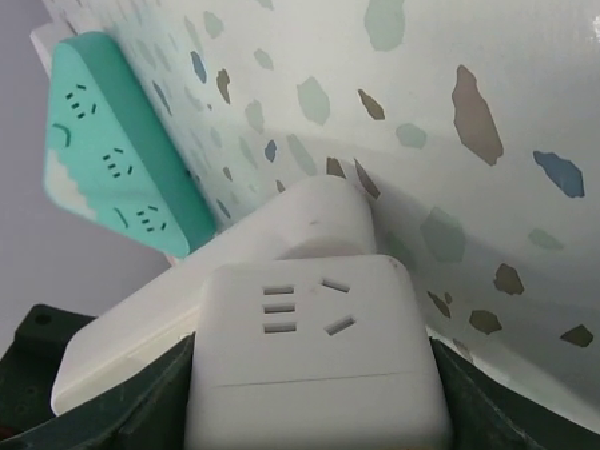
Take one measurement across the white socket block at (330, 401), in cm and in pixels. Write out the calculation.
True size ≈ 5.4 cm
Edge pixels: (187, 415), (441, 391)
Size in the image = √((441 − 187)² + (415 − 391)²) = 255 px
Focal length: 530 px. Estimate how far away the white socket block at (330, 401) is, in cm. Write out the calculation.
Depth = focal length × true size ÷ size in the image = 530 × 5.4 ÷ 255 = 11.2 cm
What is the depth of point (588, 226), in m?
0.099
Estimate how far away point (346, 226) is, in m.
0.142
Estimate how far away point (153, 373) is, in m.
0.113
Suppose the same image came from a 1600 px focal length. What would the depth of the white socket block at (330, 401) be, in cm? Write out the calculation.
Depth = focal length × true size ÷ size in the image = 1600 × 5.4 ÷ 255 = 33.9 cm
